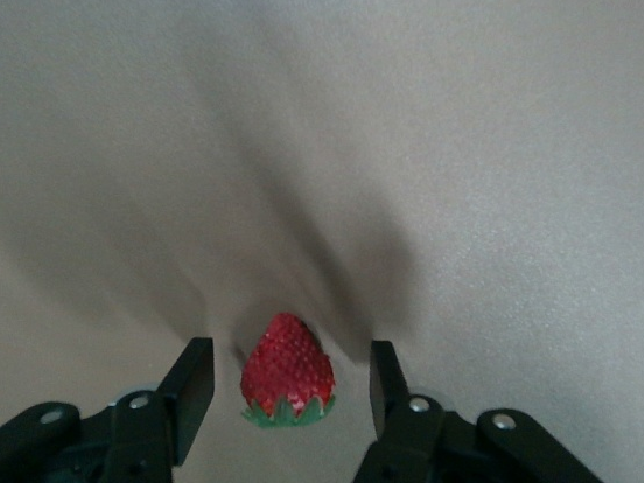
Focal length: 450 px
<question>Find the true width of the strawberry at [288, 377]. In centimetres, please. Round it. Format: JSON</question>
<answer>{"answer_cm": 3}</answer>
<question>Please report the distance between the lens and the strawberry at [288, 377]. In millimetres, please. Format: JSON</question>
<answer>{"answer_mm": 141}</answer>
